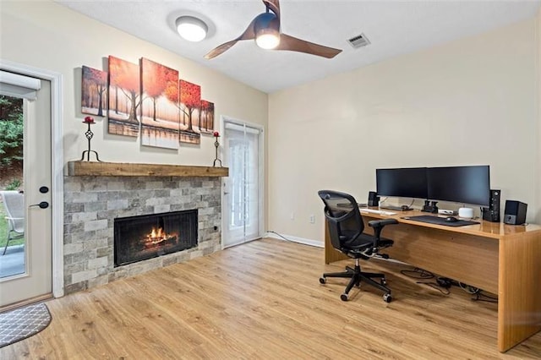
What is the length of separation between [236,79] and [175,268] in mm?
3022

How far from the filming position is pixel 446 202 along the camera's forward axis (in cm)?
301

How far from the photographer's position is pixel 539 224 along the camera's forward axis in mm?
2453

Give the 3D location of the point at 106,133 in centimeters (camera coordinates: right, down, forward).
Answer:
(-178, -50, 287)

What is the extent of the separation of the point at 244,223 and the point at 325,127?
2157 millimetres

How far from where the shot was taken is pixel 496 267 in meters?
2.33

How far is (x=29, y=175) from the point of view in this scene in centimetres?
239

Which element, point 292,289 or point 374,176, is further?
point 374,176

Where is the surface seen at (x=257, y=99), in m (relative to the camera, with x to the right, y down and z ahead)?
(-0.24, -1.48, 4.81)

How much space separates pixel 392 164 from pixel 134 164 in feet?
10.6

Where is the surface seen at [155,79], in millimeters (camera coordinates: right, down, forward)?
(-1422, -1245, 3244)

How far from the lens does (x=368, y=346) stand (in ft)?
5.86

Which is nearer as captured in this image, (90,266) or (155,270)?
(90,266)

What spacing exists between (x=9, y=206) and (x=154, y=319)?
1645 mm

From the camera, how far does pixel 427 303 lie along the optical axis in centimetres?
240

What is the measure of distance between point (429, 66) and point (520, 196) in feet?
5.76

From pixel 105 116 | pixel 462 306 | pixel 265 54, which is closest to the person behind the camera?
pixel 462 306

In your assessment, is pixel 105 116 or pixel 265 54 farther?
pixel 265 54

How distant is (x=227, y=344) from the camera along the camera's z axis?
5.98 feet

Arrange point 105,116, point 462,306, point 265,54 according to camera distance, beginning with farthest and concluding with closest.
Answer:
point 265,54 → point 105,116 → point 462,306

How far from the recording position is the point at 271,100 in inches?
197

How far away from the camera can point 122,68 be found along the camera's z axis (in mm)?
2945

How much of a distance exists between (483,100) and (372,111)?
124 cm
